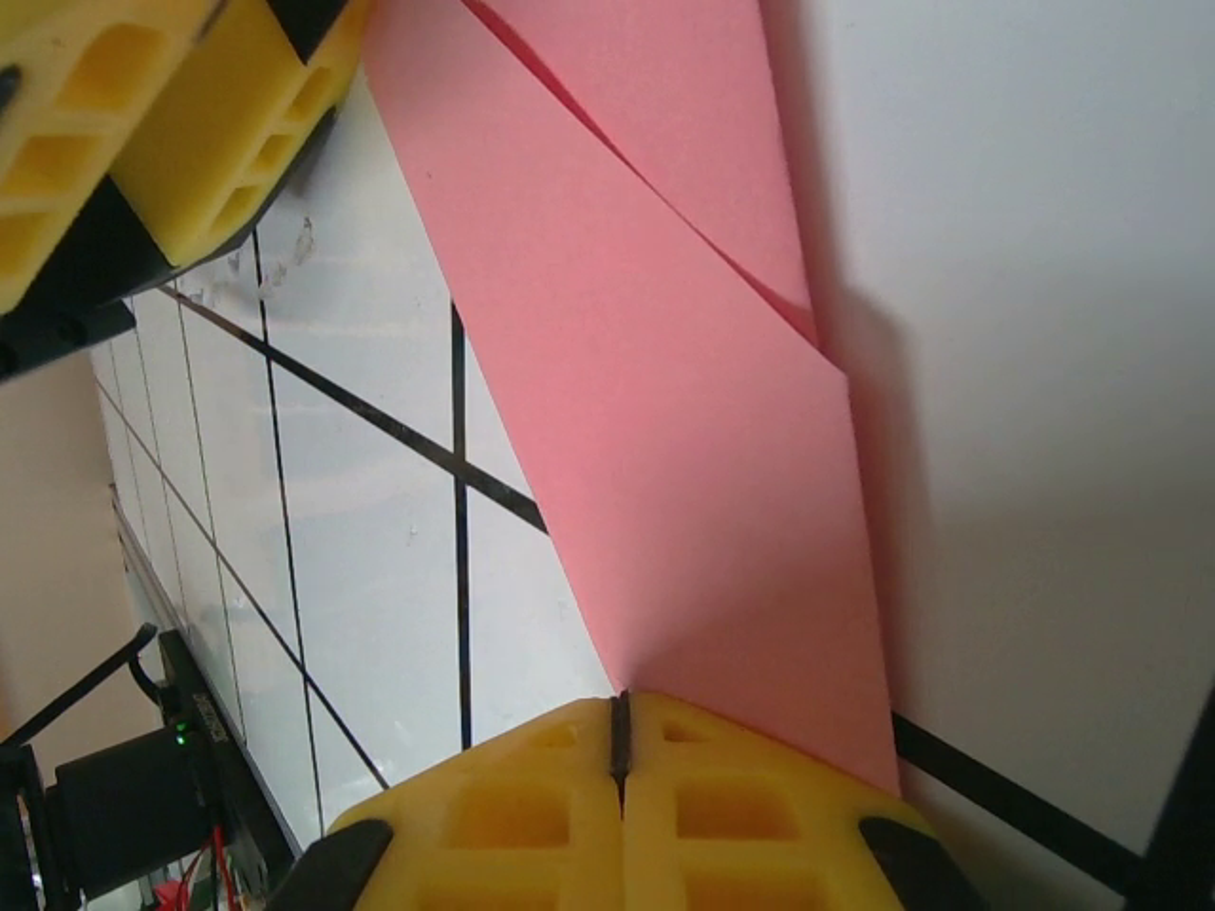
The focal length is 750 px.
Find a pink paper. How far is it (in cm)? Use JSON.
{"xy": [669, 76], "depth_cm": 7.2}
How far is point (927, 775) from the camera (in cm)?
6.7
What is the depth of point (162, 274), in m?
0.122
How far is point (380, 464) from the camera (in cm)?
15.0
